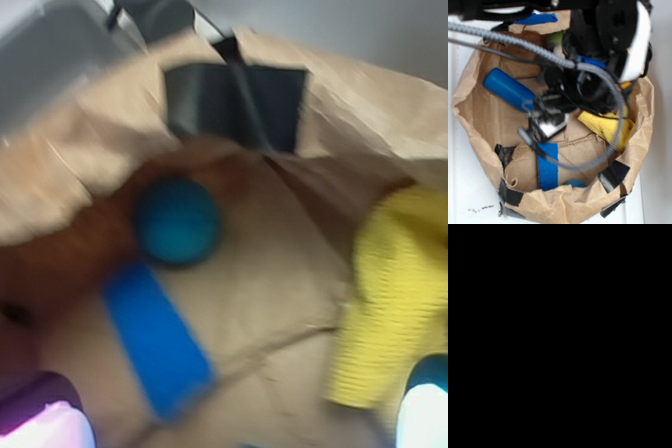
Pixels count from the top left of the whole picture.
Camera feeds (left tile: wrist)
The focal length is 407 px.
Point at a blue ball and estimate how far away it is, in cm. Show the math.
Position in the image: (178, 221)
Edge pixels: (177, 178), (177, 266)
Size in the image = 266 - 178 = 88 px
Actual size ~ 4.0 cm
Distance = focal length * actual size / size in the image = 407 * 4.0 / 88 = 18.5 cm
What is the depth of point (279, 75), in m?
0.100
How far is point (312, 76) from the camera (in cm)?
9.8
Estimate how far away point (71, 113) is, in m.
0.107
